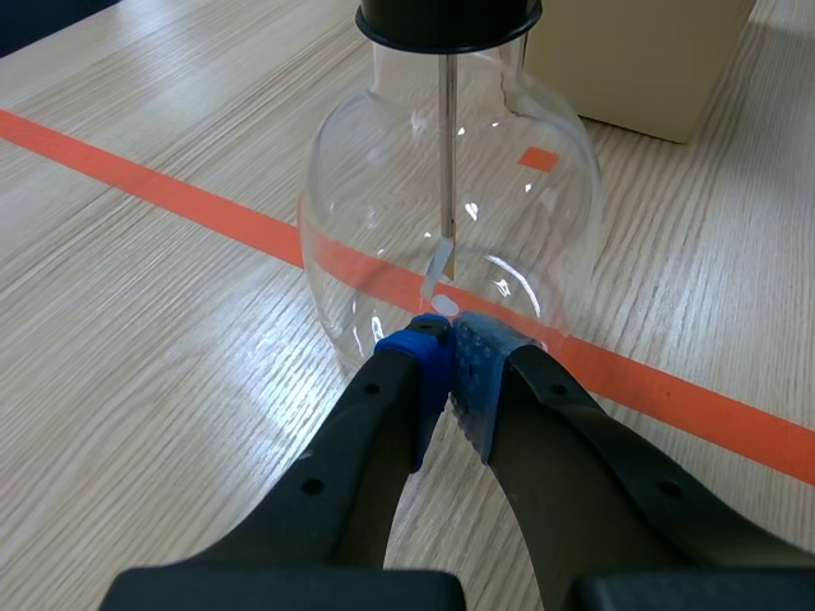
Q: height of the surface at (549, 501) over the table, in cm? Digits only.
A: 7.2
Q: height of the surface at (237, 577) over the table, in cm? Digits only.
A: 11.3
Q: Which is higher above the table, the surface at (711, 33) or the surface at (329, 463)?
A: surface at (329, 463)
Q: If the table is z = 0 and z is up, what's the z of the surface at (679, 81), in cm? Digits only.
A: 3.2
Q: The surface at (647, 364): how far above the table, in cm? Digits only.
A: 0.0
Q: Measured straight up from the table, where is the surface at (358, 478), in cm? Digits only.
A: 9.4
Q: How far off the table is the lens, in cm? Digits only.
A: 16.2
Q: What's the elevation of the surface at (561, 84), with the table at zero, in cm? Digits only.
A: 1.7
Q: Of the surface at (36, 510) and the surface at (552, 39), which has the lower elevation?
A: surface at (36, 510)
